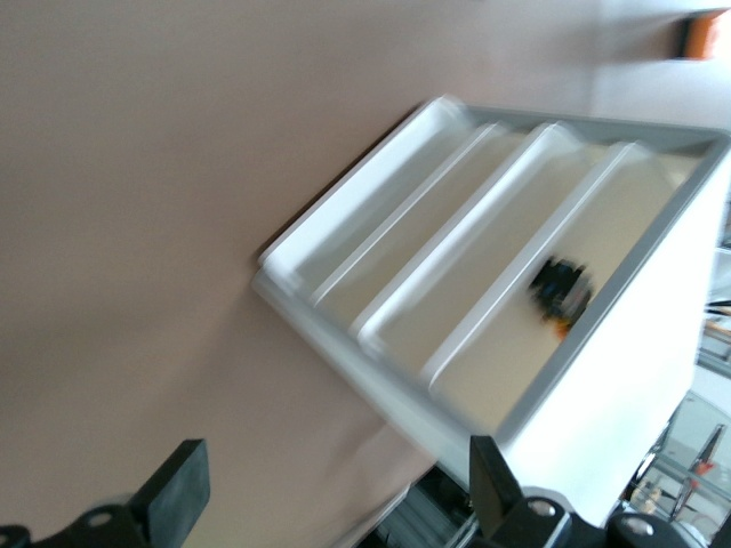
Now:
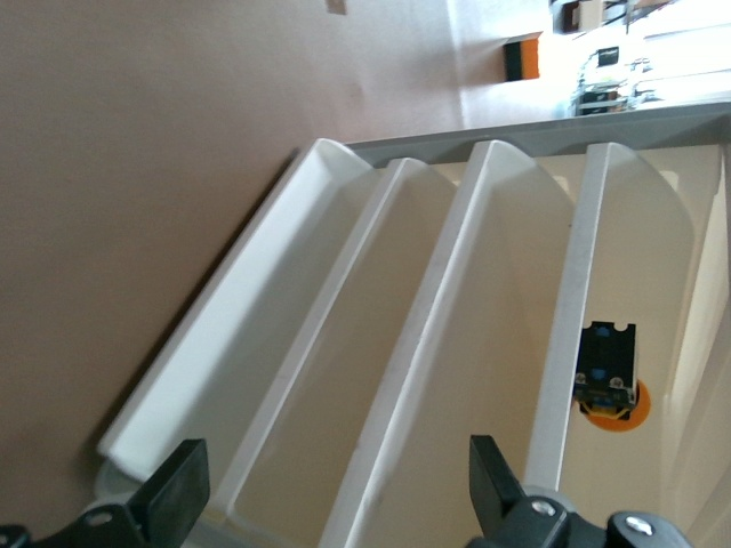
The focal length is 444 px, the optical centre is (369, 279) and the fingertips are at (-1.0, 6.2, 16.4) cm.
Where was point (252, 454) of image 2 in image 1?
[337, 279]
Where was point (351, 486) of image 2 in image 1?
[376, 302]
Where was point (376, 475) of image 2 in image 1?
[392, 304]
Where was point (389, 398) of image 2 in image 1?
[410, 269]
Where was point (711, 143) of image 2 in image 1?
[704, 158]
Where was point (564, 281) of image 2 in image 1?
[540, 230]
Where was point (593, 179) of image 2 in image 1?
[606, 167]
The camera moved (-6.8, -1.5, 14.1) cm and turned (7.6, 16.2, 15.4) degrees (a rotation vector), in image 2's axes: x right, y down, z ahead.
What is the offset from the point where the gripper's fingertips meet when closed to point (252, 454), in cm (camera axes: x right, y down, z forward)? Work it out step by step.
In image 1: (337, 279)
Lens distortion: small
With the camera's turn undone = (337, 279) rotated by (-7.6, -16.2, -15.4) degrees = (215, 367)
Disparity in y = 367 - 454 = -87 px
Pixels from centre = 367 - 279 = 88 px
Depth = (focal length · move down - pixels from centre · move ahead) / disparity = (444 · (-1.5) - 88 · 14.1) / (-87) = (-666 - 1240.8) / (-87) = -1906.8 / (-87) = 21.9 cm
Right of the camera = (x - centre x) · depth / focal length = (252 - 369) · 21.9 / 444 = -5.8 cm
Down from the camera = (y - centre y) · depth / focal length = (454 - 279) · 21.9 / 444 = 8.6 cm
From the fingertips = (right, down, depth) - fingertips = (-5.8, 8.6, 21.9) - (-1.0, 6.2, 16.4) = (-4.8, 2.4, 5.5) cm
Would closing now pinch that exact spot? no
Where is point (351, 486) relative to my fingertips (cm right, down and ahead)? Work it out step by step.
In image 1: (376, 302)
Lens distortion: small
With the camera's turn undone = (376, 302) rotated by (-7.6, -16.2, -15.4) degrees = (263, 378)
Disparity in y = 378 - 486 = -108 px
Pixels from centre = 378 - 279 = 99 px
Depth = (focal length · move down - pixels from centre · move ahead) / disparity = (444 · (-1.5) - 99 · 14.1) / (-108) = (-666 - 1395.9) / (-108) = -2061.9 / (-108) = 19.1 cm
Right of the camera = (x - centre x) · depth / focal length = (351 - 369) · 19.1 / 444 = -0.8 cm
Down from the camera = (y - centre y) · depth / focal length = (486 - 279) · 19.1 / 444 = 8.9 cm
From the fingertips = (right, down, depth) - fingertips = (-0.8, 8.9, 19.1) - (-1.0, 6.2, 16.4) = (0.2, 2.7, 2.7) cm
Would closing now pinch that exact spot? no
